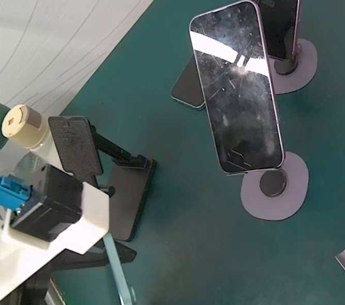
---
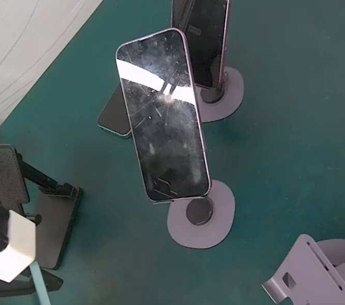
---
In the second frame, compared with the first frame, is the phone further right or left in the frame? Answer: left
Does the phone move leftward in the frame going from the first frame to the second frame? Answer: yes
